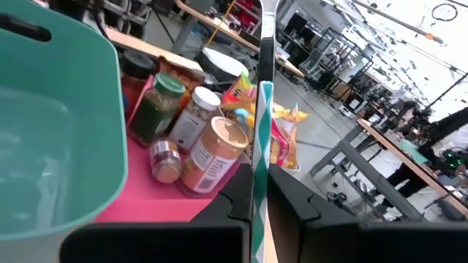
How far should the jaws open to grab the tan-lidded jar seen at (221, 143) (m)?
approx. 0.055 metres

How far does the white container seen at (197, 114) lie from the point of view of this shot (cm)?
approx. 36.9 centimetres

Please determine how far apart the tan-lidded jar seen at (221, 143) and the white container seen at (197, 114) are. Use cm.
approx. 9.4 centimetres

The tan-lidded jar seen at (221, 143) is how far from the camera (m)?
approx. 0.296 metres

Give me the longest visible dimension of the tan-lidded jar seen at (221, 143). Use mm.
approx. 121 millimetres

